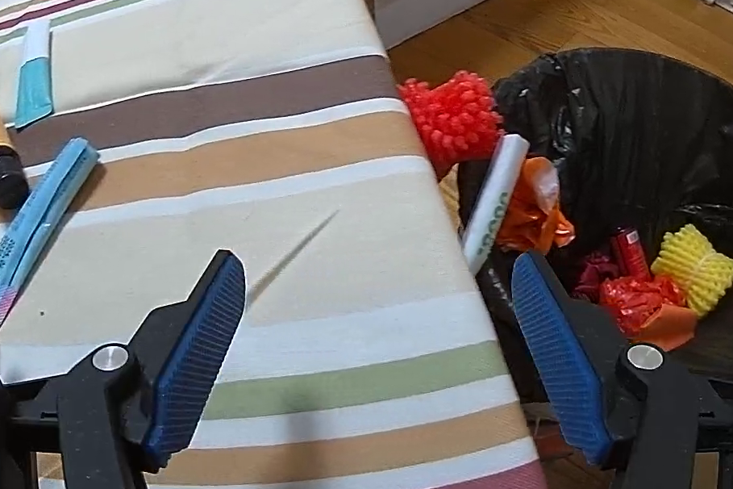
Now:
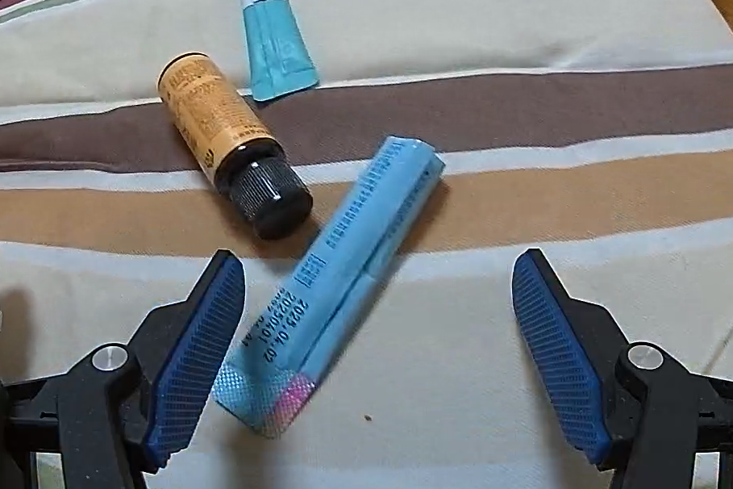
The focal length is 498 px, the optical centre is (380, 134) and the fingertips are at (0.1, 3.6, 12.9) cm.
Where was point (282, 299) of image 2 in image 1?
[3, 241]
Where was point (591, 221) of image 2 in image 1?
[188, 184]
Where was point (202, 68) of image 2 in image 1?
out of view
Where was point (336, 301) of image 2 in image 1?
[27, 239]
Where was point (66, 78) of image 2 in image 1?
out of view
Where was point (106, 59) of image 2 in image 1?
out of view
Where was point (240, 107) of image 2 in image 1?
out of view
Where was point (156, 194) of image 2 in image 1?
out of view
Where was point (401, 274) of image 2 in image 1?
[69, 224]
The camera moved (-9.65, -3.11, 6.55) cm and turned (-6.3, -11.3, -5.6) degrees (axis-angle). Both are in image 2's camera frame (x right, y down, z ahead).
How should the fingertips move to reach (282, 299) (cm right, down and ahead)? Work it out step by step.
Match in image 1: (3, 241)
Lens distortion: too large to triangulate
Estimated depth: about 12.0 cm
Right of the camera: about -2.5 cm
Down from the camera: about 4.2 cm
Offset = (right, down, depth) - fingertips = (-2.5, 4.2, 12.0) - (0.1, 3.6, 12.9) = (-2.6, 0.6, -0.9) cm
Between the fingers? maybe
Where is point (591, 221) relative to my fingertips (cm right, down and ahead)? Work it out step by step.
Match in image 1: (188, 184)
Lens distortion: too large to triangulate
Estimated depth: about 12.8 cm
Right of the camera: about 5.9 cm
Down from the camera: about 2.4 cm
Offset = (right, down, depth) - fingertips = (5.9, 2.4, 12.8) - (0.1, 3.6, 12.9) = (5.8, -1.2, -0.1) cm
Between the fingers? no
